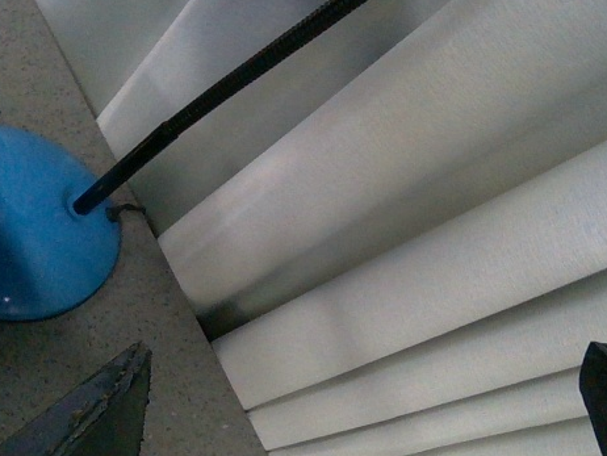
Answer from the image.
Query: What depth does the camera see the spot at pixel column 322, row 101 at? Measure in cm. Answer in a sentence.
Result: Looking through the camera, the spot at pixel column 322, row 101 is about 33.7 cm away.
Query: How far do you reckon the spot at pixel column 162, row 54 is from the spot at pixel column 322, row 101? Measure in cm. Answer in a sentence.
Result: The 3D distance between the spot at pixel column 162, row 54 and the spot at pixel column 322, row 101 comes to 12.7 cm.
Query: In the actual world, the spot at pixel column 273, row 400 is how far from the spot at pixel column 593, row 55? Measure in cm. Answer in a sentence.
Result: A straight line from the spot at pixel column 273, row 400 to the spot at pixel column 593, row 55 would be 30.9 cm long.
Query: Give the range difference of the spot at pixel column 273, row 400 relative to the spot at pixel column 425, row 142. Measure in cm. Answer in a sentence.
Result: The distance from the camera to the spot at pixel column 273, row 400 exceeds that to the spot at pixel column 425, row 142 by 11.9 cm.
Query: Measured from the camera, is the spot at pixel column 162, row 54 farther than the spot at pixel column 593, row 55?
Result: Yes.
